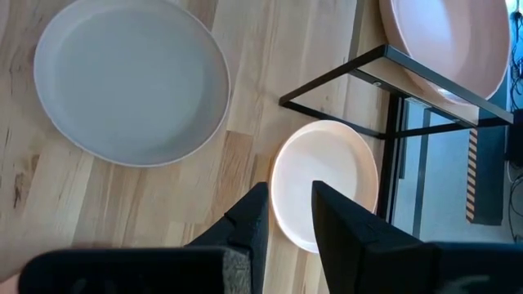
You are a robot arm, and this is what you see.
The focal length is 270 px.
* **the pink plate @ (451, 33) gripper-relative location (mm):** right by 201 / up by 73 / forward by 234
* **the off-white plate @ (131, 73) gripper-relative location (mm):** left by 159 / up by 30 / forward by 205
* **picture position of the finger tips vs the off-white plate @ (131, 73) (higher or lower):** lower
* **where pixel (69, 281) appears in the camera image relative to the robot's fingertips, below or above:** below
